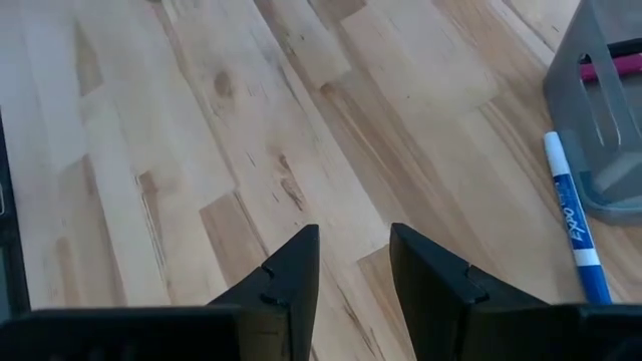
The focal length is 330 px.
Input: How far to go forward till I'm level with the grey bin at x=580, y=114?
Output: 10.6 centimeters
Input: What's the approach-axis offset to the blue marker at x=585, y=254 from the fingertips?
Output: 7.4 centimeters
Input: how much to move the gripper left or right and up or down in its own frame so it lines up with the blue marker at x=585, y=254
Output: 14.9 centimeters right, 5.7 centimeters down
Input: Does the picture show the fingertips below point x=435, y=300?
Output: no
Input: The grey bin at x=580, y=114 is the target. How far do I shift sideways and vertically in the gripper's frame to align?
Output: 14.7 centimeters right, 2.4 centimeters up
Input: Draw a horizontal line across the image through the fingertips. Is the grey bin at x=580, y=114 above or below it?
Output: above
